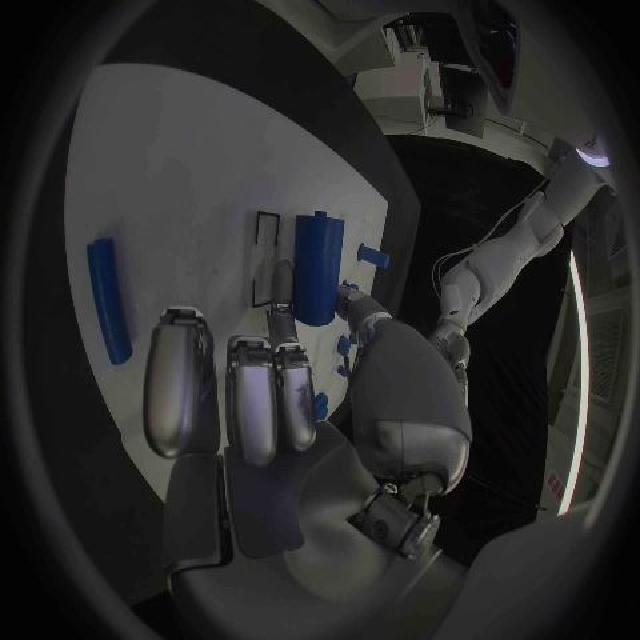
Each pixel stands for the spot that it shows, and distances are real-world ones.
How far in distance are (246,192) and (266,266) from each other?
0.046 metres

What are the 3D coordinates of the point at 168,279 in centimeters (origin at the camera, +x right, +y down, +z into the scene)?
(-8.9, -2.0, 8.6)

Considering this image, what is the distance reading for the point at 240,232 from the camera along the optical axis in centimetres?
11.7

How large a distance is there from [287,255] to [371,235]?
7.49 inches

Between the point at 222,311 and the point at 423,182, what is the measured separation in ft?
5.023

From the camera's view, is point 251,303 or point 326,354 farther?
point 326,354

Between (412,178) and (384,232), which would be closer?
(384,232)

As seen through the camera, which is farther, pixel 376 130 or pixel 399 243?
pixel 399 243

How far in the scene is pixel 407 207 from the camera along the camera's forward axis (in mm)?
419

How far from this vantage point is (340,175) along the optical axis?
17.9 centimetres

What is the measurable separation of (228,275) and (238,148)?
72 millimetres

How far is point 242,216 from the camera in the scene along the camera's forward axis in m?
0.113

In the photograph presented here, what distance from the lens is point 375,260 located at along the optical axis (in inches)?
9.06

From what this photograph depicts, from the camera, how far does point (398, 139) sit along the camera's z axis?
104.5cm

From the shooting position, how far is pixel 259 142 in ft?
0.337

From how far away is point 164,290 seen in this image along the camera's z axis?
86 mm

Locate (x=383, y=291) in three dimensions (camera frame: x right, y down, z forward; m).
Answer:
(0.167, -0.057, 0.423)
